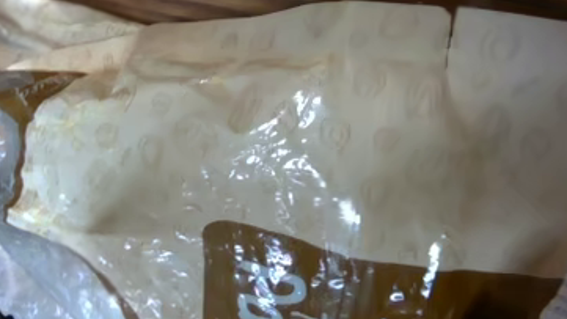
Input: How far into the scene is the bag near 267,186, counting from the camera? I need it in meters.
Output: 0.097 m.
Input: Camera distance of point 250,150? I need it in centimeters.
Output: 9.7 cm.
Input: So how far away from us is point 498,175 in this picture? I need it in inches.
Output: 3.5 in.
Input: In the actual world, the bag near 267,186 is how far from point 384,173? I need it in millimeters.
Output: 22 mm.
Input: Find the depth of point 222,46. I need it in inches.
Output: 4.2 in.
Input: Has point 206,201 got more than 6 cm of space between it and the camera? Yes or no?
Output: Yes.
